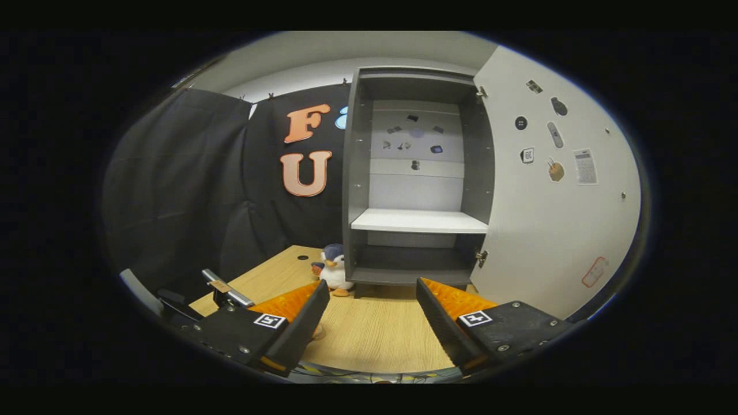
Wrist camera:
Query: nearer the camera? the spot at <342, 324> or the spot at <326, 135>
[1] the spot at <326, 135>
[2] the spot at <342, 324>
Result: 2
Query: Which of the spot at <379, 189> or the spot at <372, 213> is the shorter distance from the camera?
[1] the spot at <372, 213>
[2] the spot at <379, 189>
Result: 1
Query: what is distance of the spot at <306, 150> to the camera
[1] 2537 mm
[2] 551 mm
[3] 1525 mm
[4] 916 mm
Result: 4
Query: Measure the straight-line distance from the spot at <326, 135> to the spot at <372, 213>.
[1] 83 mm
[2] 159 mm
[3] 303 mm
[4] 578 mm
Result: 4
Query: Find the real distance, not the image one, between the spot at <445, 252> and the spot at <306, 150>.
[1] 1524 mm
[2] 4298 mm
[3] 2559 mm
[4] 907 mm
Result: 4
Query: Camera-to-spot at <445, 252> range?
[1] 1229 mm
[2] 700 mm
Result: 2
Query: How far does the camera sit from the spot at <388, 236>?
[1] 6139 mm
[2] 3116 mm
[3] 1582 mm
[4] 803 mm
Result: 4
